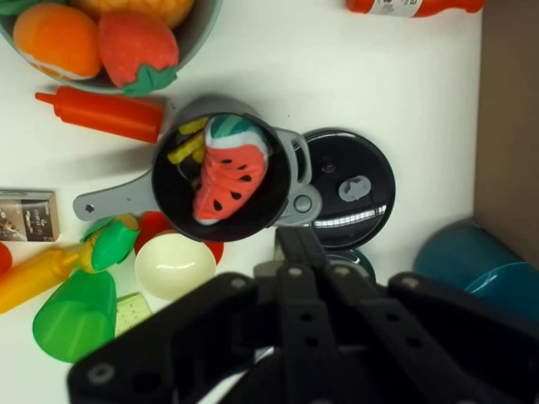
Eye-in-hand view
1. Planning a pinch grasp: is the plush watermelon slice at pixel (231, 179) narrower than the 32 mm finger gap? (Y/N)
N
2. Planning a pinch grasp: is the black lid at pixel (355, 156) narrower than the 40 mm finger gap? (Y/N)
N
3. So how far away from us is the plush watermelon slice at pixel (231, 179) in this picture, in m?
That's 0.351 m.
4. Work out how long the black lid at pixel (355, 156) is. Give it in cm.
It measures roughly 11.4 cm.
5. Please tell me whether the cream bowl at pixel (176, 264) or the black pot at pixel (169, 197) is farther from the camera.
The cream bowl sits farther back.
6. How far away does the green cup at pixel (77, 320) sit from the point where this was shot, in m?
0.444 m.
